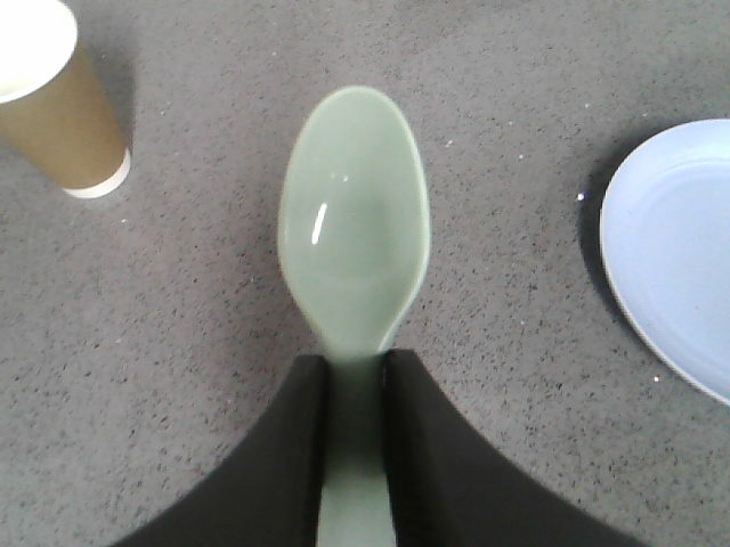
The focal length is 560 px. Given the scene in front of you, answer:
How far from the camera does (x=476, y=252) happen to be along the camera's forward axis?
16.19 inches

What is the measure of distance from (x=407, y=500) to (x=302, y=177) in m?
0.075

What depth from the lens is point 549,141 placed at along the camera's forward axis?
0.453 metres

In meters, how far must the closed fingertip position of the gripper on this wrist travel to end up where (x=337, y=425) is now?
0.011

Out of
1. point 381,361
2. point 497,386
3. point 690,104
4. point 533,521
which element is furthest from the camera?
point 690,104

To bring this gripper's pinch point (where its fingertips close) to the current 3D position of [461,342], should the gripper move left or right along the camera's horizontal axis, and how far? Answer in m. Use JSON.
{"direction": "right", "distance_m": 0.073}

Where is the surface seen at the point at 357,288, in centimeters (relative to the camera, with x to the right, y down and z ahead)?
(0.1, 0.9, 12.7)

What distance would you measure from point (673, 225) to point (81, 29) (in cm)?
52.7

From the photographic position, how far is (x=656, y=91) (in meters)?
0.473

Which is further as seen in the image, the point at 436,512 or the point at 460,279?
the point at 460,279

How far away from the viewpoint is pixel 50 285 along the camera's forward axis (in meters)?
0.410

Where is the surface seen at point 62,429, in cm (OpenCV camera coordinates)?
(-18.7, 11.6, 36.6)

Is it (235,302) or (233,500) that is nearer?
(233,500)

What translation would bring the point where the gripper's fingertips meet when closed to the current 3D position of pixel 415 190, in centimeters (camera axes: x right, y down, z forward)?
(1.4, -4.4, 1.2)

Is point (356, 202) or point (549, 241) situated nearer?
point (356, 202)

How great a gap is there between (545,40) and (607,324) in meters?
0.263

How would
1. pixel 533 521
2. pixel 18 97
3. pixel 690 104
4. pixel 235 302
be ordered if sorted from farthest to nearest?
pixel 690 104, pixel 235 302, pixel 18 97, pixel 533 521

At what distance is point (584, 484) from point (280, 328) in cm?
21.4

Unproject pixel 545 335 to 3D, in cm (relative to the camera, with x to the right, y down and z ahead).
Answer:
(13.0, 5.9, 38.2)

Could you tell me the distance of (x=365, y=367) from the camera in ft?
0.379

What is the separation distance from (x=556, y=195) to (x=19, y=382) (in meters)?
0.401

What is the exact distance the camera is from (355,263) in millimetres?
128

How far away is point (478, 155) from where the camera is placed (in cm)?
44.9

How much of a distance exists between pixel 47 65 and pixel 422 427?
1.306 feet

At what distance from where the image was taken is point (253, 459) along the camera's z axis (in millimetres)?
78

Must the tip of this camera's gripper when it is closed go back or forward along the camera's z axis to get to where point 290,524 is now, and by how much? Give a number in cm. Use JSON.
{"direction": "back", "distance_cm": 5.8}

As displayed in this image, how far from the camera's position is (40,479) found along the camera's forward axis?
35.4cm
